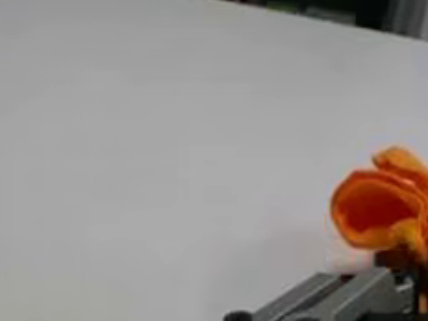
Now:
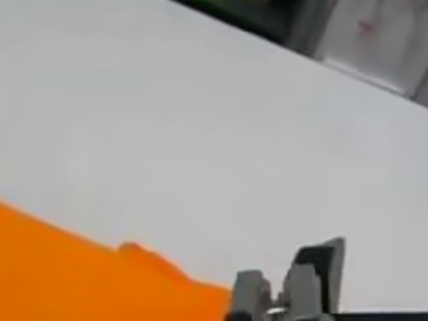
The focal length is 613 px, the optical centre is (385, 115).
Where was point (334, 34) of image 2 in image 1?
hidden
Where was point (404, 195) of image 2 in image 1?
out of view
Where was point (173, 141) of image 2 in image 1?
[358, 108]
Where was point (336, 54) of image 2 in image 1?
out of view
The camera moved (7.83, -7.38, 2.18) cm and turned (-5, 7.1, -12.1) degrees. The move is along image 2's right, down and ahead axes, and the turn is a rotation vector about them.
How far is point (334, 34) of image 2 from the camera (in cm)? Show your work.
In image 1: hidden, so can't triangulate
Depth ≈ 154.4 cm
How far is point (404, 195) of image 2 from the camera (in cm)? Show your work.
In image 1: out of view, so can't triangulate
Depth ≈ 51.3 cm
